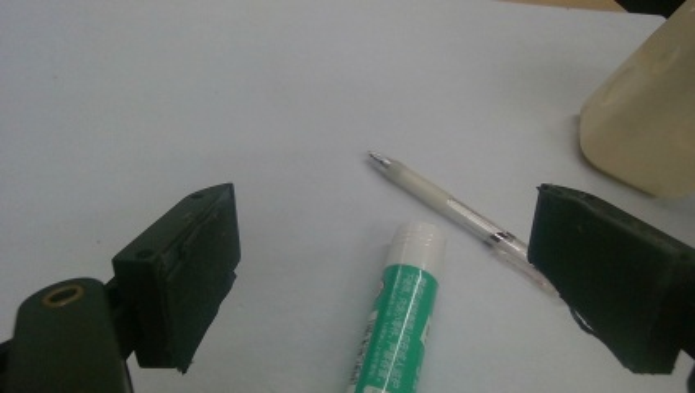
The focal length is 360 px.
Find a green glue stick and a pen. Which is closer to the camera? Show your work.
Green glue stick: pixel (392, 351), depth ≈ 13.0 cm
Pen: pixel (510, 248), depth ≈ 19.4 cm
Compare the depths: 13.0 < 19.4
Closer: green glue stick
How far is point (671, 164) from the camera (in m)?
0.232
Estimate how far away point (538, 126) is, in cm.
28.0
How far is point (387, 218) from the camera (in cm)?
19.4
